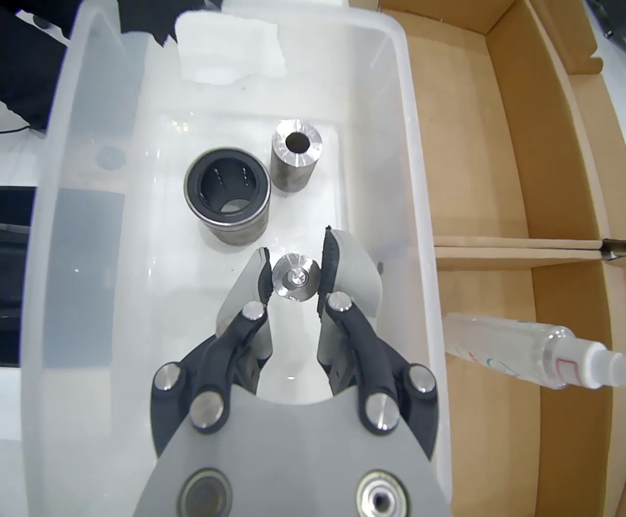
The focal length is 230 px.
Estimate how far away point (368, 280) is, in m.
0.10
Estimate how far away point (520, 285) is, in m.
0.24
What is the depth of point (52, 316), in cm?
9.8
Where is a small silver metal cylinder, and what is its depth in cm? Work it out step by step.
Pixel: (296, 142)
Opposite edges: (272, 146), (315, 165)
Size in the image = √((315 - 272)² + (165 - 146)²) = 47 px
Physical size ≈ 3.4 cm
Distance = focal length × physical size / size in the image = 230 × 3.4 / 47 = 16.6 cm
